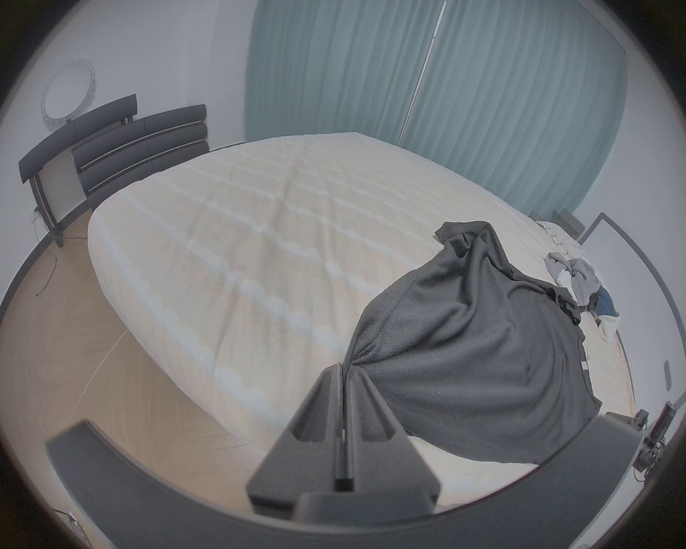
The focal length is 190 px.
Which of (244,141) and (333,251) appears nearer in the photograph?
(333,251)

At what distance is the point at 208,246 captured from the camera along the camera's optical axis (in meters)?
0.189

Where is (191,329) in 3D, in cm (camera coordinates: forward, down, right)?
(12.8, 4.8, -12.9)

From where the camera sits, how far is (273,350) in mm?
138

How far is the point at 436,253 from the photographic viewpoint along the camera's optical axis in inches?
11.04

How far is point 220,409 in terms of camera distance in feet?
0.347

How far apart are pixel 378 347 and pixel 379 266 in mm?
120

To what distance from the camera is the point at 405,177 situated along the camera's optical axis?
1.720 ft

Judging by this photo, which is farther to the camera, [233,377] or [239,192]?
[239,192]

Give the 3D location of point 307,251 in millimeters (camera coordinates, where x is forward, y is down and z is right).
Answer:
(219, -27, -41)

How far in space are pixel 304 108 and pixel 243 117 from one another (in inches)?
31.26

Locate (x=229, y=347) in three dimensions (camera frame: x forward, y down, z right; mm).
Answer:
(130, 59, -91)

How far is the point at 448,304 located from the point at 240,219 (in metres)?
0.275

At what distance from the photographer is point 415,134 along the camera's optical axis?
115.4 cm

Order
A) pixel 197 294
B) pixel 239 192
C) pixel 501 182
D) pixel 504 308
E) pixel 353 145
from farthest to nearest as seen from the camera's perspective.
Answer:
pixel 501 182 > pixel 353 145 > pixel 239 192 > pixel 504 308 > pixel 197 294

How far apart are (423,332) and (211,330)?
18.0 centimetres

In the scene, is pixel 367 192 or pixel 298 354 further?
pixel 367 192

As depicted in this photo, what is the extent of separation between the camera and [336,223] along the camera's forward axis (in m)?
0.271

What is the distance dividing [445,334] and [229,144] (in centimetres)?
247.2

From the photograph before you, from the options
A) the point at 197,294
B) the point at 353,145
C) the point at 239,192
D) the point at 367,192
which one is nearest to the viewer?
the point at 197,294

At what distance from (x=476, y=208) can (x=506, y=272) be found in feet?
1.208

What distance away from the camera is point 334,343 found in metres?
0.153

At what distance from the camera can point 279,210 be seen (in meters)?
0.260
